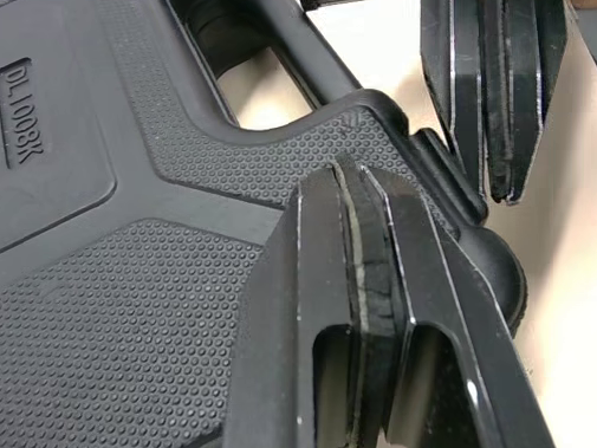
pixel <136, 345> distance from viewpoint	9.5 centimetres.
pixel <423, 140> depth value	11.0 centimetres.
pixel <523, 30> depth estimate	11.3 centimetres.
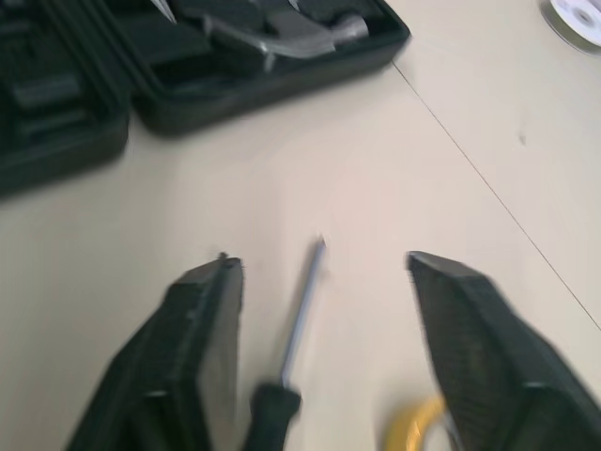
pixel <192, 37> distance from viewpoint	20.0 centimetres.
pixel <144, 330> depth value	6.6 centimetres.
pixel <426, 301> depth estimate	9.1 centimetres.
